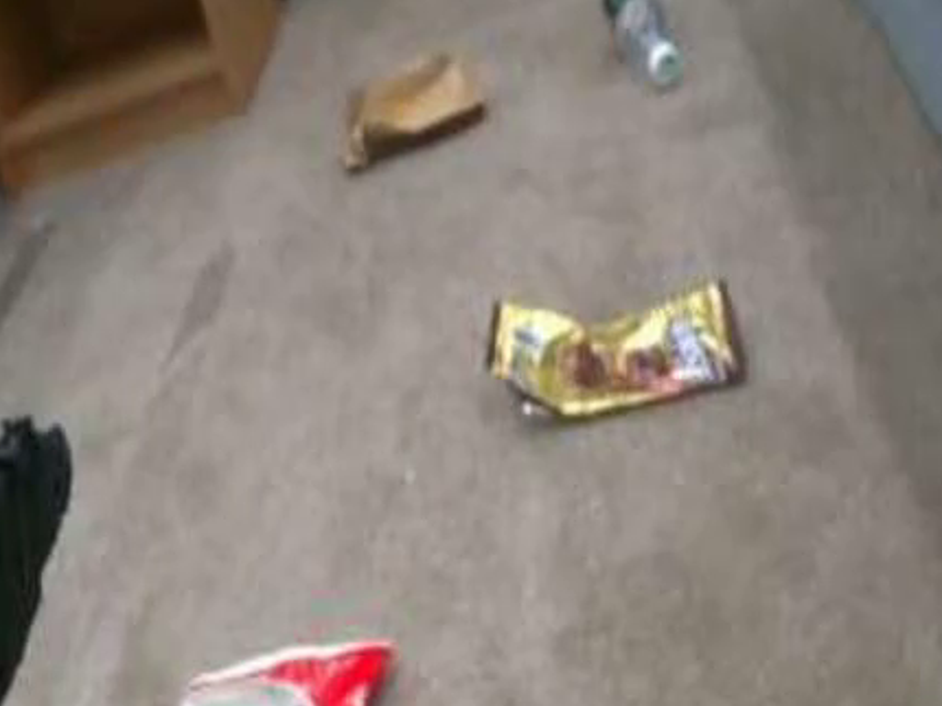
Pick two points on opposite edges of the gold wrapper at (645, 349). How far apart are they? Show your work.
Physical span: about 19.7 cm
Opposite edges: (489, 365), (740, 340)
Span in pixels = sqrt((740 - 489)^2 + (365 - 340)^2) = 252 px
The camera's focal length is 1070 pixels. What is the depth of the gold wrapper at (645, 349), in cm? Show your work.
Depth = focal length * physical span / span in pixels = 1070 * 19.7 / 252 = 83.6 cm
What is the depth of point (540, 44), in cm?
137.4
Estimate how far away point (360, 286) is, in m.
1.109
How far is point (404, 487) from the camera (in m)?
0.870
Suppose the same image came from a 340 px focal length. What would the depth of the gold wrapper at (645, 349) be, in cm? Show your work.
Depth = focal length * physical span / span in pixels = 340 * 19.7 / 252 = 26.6 cm
